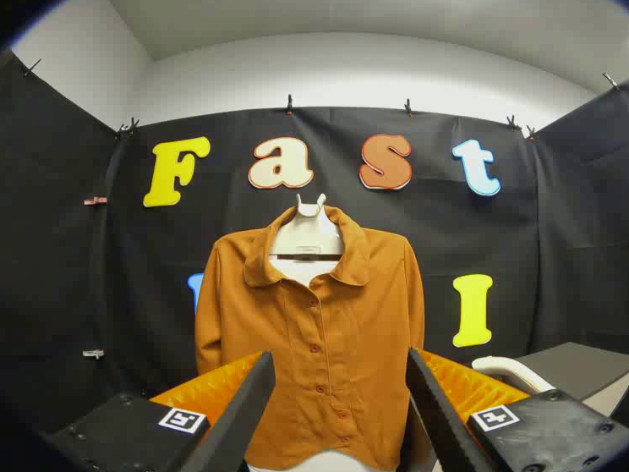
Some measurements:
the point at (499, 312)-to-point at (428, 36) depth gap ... 61 cm
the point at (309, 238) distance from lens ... 52 cm
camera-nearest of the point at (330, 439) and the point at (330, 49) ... the point at (330, 439)
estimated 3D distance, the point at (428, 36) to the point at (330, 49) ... 90 cm
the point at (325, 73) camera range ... 139 cm
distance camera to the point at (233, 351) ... 45 cm
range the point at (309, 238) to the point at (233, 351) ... 28 cm
